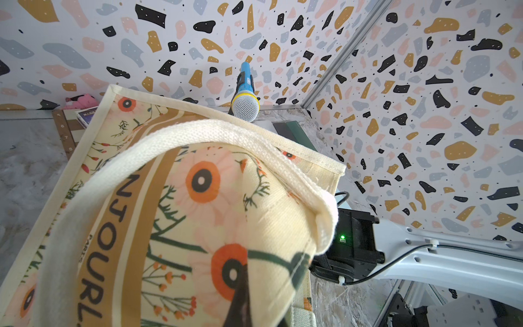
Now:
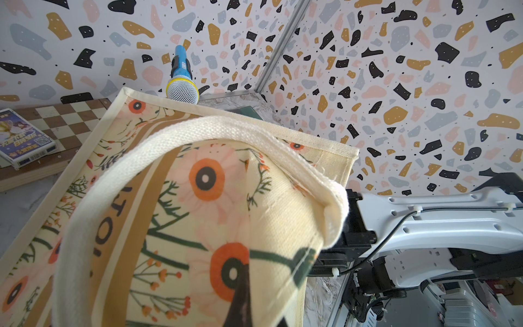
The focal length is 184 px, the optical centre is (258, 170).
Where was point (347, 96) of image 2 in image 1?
[403, 123]
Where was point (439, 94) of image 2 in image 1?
[520, 134]
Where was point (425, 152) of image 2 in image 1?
[494, 198]
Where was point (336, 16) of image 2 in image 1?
[401, 40]
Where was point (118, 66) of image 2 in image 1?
[189, 75]
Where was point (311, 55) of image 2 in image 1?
[367, 78]
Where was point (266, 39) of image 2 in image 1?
[322, 59]
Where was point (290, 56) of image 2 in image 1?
[344, 76]
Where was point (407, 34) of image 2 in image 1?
[487, 65]
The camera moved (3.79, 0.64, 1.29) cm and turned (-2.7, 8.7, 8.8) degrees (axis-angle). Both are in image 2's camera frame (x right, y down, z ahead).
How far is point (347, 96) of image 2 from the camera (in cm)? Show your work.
Same point in image 1: (403, 123)
Lens distortion: small
Corrected for the turn = (403, 123) rotated by (2.7, -8.7, -8.8) degrees = (356, 101)
Parallax in x = 356 - 347 = 9 px, too small to triangulate
Depth ≈ 69.6 cm
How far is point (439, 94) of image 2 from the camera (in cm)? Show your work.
Same point in image 1: (520, 134)
Lens distortion: small
Corrected for the turn = (520, 134) rotated by (2.7, -8.7, -8.8) degrees = (445, 100)
Parallax in x = 445 - 439 = 6 px, too small to triangulate
Depth ≈ 56.2 cm
